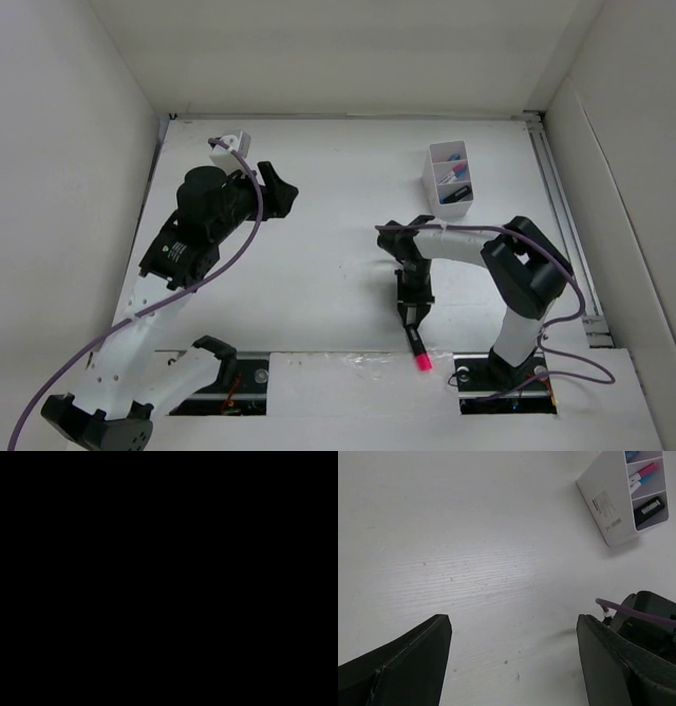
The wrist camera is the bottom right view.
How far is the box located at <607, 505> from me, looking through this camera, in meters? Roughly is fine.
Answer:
Approximately 0.55 m
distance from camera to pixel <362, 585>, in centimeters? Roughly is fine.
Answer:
Approximately 41 cm
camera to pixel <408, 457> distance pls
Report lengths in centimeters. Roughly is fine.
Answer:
Approximately 49 cm
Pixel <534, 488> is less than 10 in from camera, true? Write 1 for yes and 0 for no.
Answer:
0
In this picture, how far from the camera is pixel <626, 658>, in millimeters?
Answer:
Approximately 89 mm
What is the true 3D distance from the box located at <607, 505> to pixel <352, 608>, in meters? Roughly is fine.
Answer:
Approximately 0.42 m
